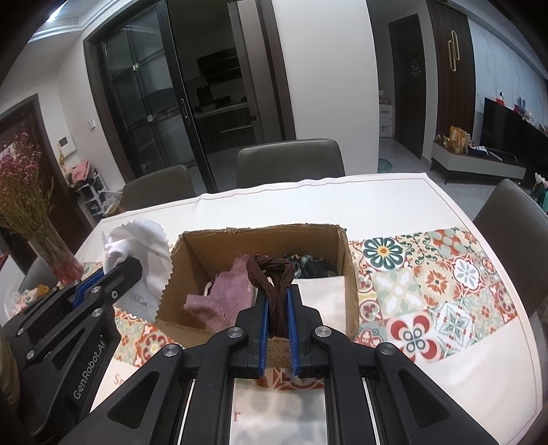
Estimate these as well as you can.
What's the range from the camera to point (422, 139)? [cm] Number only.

211.1

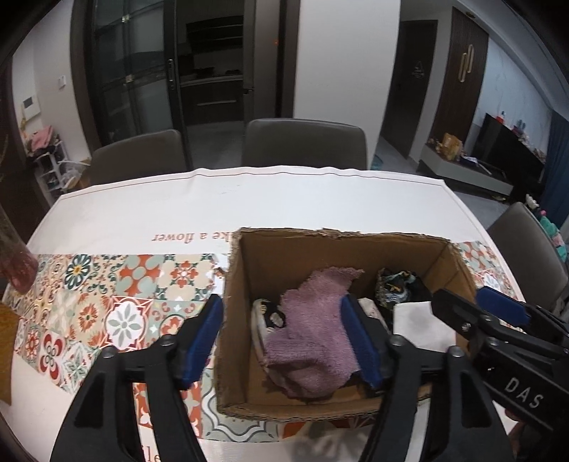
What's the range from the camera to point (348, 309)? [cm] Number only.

10.4

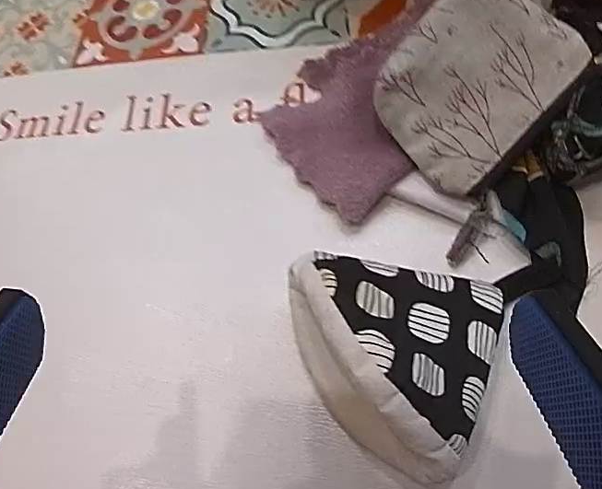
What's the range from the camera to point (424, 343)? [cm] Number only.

21.1

